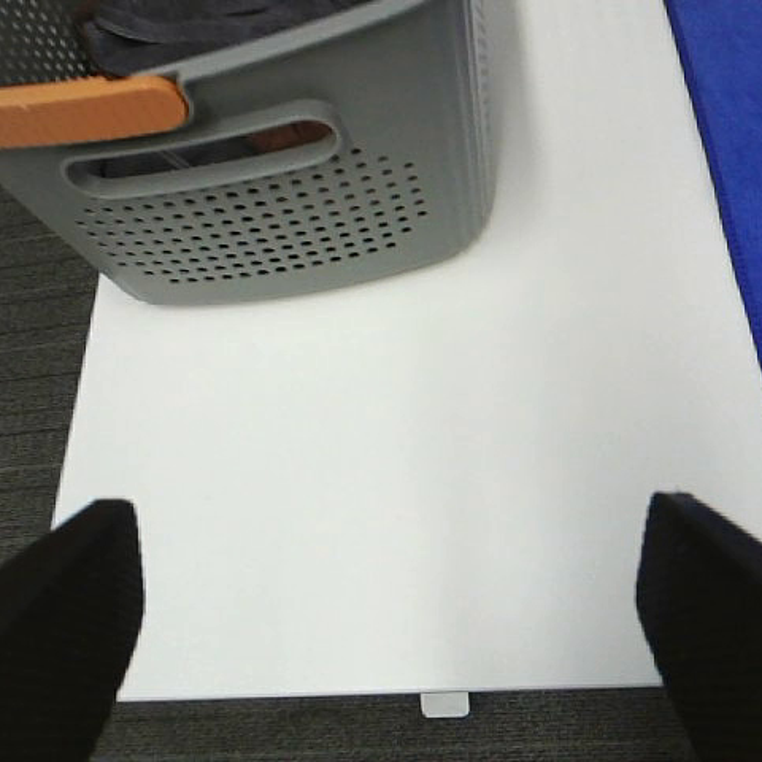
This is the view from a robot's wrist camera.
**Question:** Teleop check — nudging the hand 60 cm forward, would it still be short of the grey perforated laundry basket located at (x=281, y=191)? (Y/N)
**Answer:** N

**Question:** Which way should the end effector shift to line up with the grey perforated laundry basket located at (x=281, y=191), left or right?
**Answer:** Left

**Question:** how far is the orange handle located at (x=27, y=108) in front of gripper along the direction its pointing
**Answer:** 206 mm

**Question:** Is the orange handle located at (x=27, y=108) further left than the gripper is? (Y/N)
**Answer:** Y

